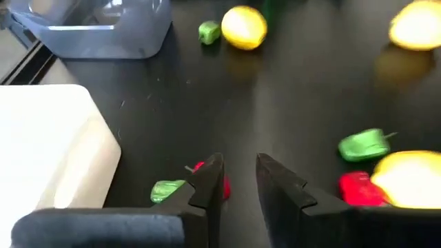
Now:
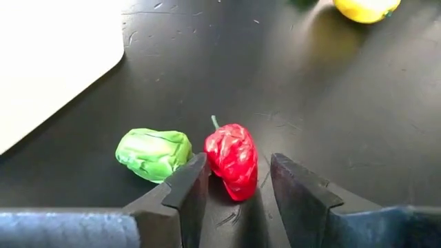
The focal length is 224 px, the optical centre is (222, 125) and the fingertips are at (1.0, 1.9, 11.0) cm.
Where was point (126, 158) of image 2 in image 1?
[156, 199]
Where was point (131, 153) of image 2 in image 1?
[159, 196]
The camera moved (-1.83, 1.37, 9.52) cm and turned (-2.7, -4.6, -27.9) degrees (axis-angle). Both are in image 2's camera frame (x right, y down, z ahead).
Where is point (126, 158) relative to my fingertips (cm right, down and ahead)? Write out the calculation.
Same point in image 1: (156, 199)
Lens distortion: small
Without the rotation = (156, 199) rotated by (2.7, 4.6, 27.9) degrees = (152, 153)
Shift in x = 152 − 126 = 26 px
Pixels from centre = 152 − 222 = -70 px
Depth = (focal length × move right − pixels from centre × move ahead) ÷ shift = (224 × (-1.83) − (-70) × 9.52) ÷ 26 = (-409.92 − (-666.4)) ÷ 26 = 256.48 ÷ 26 = 9.9 cm
Right of the camera = (x − centre x) × depth ÷ focal length = (126 − 222) × 9.9 ÷ 224 = -4.2 cm
Down from the camera = (y − centre y) × depth ÷ focal length = (158 − 125) × 9.9 ÷ 224 = 1.5 cm
Offset = (right, down, depth) − fingertips = (-4.2, 1.5, 9.9) − (1.0, 1.9, 11.0) = (-5.2, -0.4, -1.1) cm
Is that point where the fingertips would close? no
